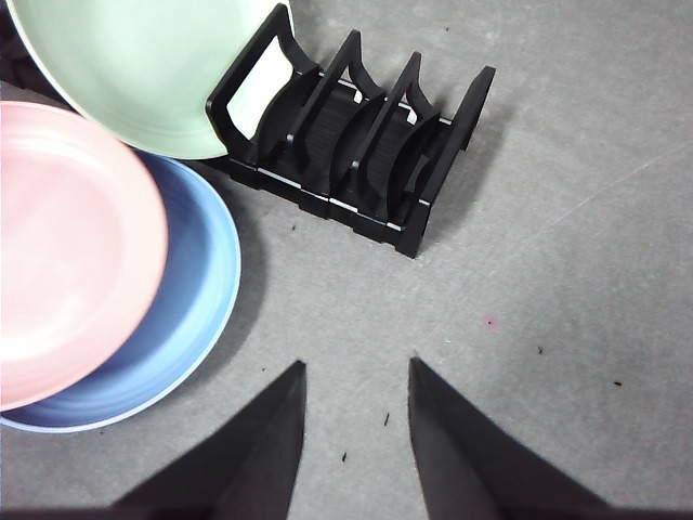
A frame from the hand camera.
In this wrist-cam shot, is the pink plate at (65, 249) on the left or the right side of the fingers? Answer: Looks like left.
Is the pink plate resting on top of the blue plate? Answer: Yes, it is.
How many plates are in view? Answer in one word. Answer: Three
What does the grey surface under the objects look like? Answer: It is mottled grey with small dark specks and a little reddish spot.
